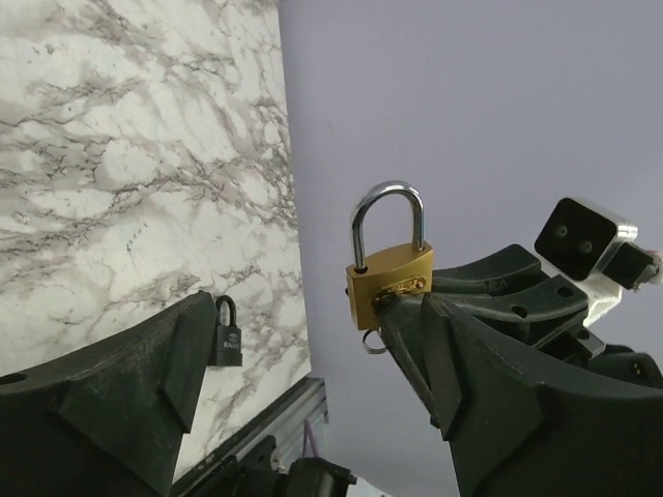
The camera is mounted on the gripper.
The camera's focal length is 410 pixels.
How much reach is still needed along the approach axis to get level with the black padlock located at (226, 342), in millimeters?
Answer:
Around 152 mm to go.
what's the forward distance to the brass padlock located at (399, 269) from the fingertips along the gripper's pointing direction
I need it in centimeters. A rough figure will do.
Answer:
Approximately 2 cm.
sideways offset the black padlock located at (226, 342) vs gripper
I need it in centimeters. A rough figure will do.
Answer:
12 cm to the left to line up with the black padlock located at (226, 342).
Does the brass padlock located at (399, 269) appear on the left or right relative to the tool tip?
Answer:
For the brass padlock located at (399, 269), it's right.
